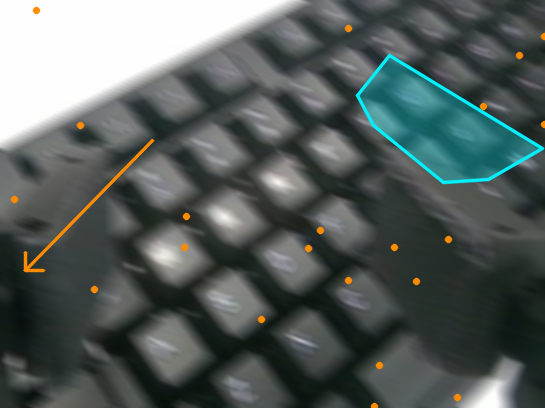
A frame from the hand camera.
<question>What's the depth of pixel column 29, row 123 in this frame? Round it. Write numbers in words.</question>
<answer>Sixteen centimetres</answer>
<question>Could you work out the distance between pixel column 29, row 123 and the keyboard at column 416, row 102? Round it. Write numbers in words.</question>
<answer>Twelve centimetres</answer>
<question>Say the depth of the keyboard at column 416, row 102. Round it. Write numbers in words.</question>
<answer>Seventeen centimetres</answer>
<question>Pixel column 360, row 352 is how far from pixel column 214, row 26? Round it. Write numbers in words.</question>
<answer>Thirteen centimetres</answer>
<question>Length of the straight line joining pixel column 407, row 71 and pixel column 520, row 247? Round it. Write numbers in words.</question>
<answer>Eleven centimetres</answer>
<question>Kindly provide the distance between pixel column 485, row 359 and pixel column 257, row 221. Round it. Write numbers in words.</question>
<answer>Seven centimetres</answer>
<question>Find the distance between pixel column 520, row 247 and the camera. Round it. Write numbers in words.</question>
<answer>Eight centimetres</answer>
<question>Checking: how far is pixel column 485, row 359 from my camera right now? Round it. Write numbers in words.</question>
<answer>Nine centimetres</answer>
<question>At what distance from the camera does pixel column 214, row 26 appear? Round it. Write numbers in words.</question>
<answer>Twenty centimetres</answer>
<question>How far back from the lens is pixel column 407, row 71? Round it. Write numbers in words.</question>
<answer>Eighteen centimetres</answer>
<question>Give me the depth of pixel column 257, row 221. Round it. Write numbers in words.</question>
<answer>Fourteen centimetres</answer>
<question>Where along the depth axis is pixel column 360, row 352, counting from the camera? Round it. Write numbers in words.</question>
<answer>Thirteen centimetres</answer>
